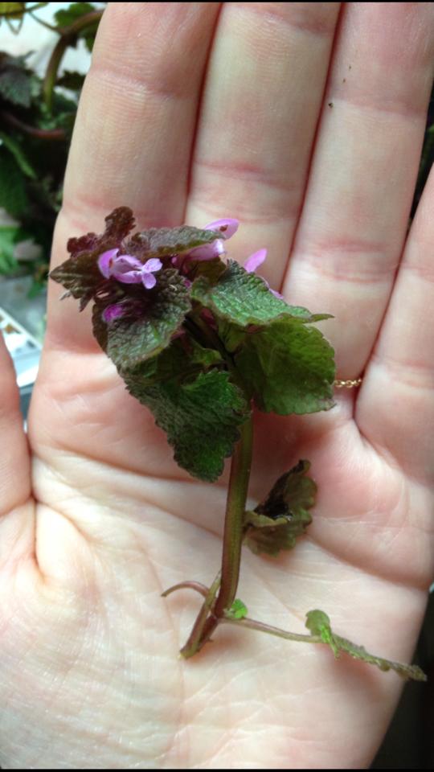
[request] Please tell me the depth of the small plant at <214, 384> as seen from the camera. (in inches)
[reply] The distance from the camera to the small plant at <214, 384> is 7.5 in.
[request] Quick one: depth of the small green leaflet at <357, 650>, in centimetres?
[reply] From the lens, the small green leaflet at <357, 650> is about 20.9 cm away.
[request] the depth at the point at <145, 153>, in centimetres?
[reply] Along the camera's viewing axis, the point at <145, 153> is 21.4 cm out.
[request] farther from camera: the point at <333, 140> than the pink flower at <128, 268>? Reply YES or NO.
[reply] YES
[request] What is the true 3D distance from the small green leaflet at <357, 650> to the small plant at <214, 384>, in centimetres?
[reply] The small plant at <214, 384> lies at a distance from the small green leaflet at <357, 650> of about 6.1 cm.
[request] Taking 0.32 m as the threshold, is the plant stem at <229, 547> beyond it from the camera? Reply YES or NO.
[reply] NO
